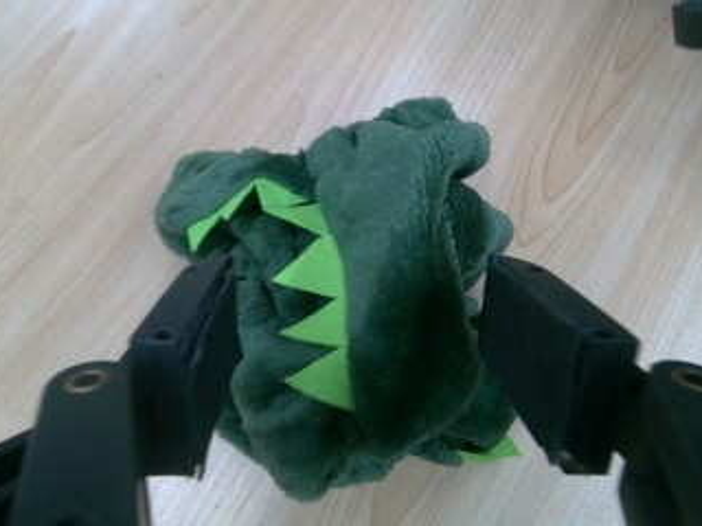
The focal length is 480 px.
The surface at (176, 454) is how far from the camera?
About 2.8in
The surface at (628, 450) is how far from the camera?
About 2.9in
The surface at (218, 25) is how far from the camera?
About 10.4in
